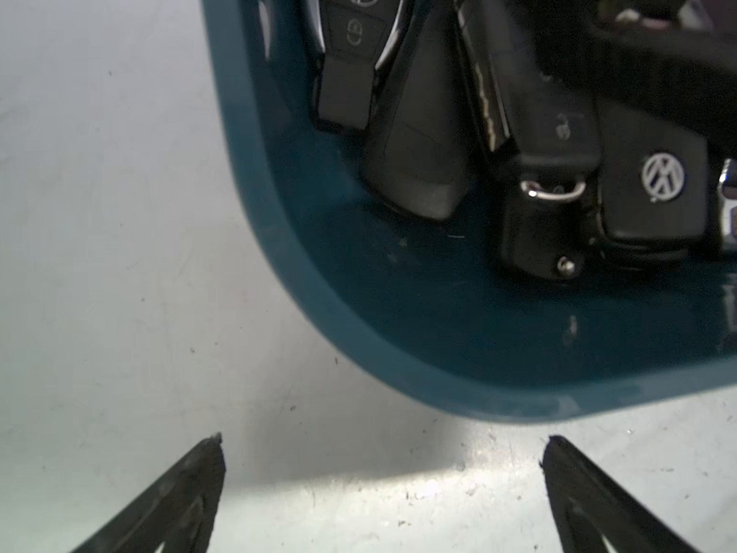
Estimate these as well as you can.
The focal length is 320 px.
**Question:** Centring the round logo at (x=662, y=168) horizontally in the frame: does it need to travel right or left?
**Answer:** left

**Question:** With the round logo as reference, answer right or left: where is the car key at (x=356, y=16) in the image?
**Answer:** left

**Question:** To land on the car key, should the round logo move up or down on screen?
**Answer:** up

